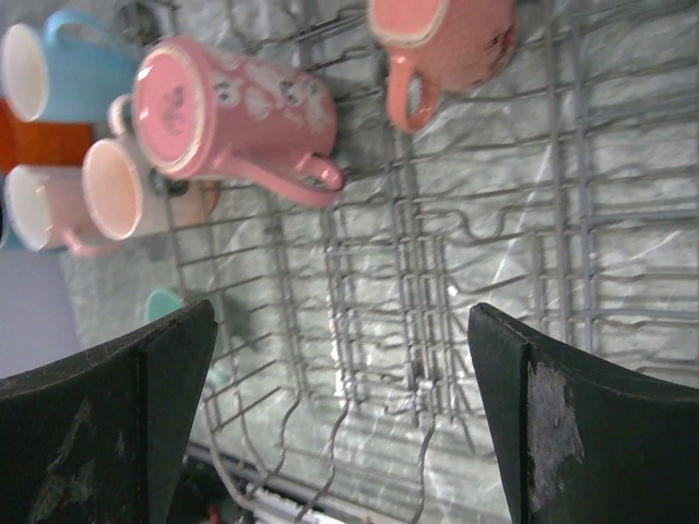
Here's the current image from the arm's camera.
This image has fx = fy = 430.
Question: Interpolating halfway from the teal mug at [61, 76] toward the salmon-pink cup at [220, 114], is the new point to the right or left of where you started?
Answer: Right

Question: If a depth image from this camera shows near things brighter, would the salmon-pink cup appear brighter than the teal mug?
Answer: Yes

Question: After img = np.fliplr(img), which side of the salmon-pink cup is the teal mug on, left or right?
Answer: Right

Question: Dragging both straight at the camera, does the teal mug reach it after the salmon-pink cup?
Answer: Yes

